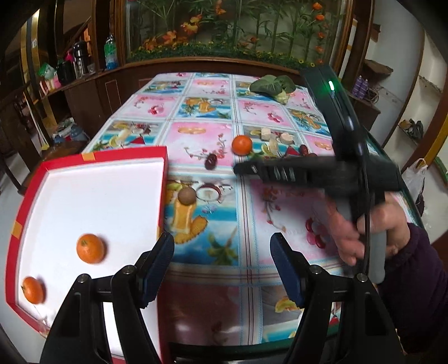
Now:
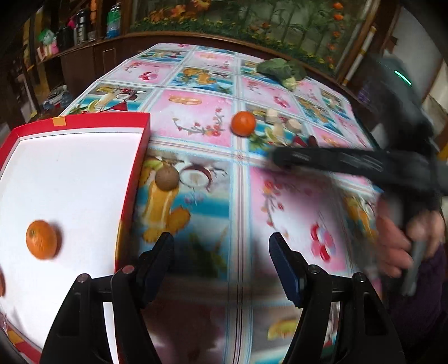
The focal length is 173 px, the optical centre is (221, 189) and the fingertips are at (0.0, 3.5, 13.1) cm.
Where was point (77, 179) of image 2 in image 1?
[114, 202]
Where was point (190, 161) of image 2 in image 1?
[203, 181]
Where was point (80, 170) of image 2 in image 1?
[115, 195]
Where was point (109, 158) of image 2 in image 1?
[138, 184]
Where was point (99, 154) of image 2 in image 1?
[130, 182]
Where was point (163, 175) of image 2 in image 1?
[184, 194]
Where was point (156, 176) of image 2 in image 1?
[178, 195]
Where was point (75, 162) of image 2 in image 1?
[109, 189]
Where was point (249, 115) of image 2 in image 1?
[246, 138]
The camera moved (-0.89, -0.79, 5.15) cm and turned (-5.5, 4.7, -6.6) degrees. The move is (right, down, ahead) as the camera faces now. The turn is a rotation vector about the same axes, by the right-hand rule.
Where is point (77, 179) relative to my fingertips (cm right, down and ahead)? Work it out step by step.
In image 1: (114, 202)
Lens distortion: too large to triangulate
Depth by eye ≈ 12.7 cm
Right of the camera ≈ -14.4 cm
Down from the camera ≈ -1.0 cm
Offset = (right, down, depth) − fingertips = (-14.4, -1.0, 12.7) − (0.0, 3.5, 13.1) = (-14.4, -4.5, -0.4) cm
Between the fingers? no
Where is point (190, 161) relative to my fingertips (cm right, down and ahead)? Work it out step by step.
In image 1: (203, 181)
Lens distortion: small
Without the rotation = (203, 181) rotated by (5.5, -4.7, 6.6) degrees = (190, 161)
Shift in x = 190 − 190 = 0 px, too small to triangulate
Depth by eye ≈ 18.4 cm
Right of the camera = (x − centre x) × depth ÷ focal length = (190 − 221) × 18.4 ÷ 173 = -3.3 cm
Down from the camera = (y − centre y) × depth ÷ focal length = (161 − 189) × 18.4 ÷ 173 = -3.0 cm
Offset = (right, down, depth) − fingertips = (-3.3, -3.0, 18.4) − (0.0, 3.5, 13.1) = (-3.3, -6.5, 5.3) cm
Between the fingers? no
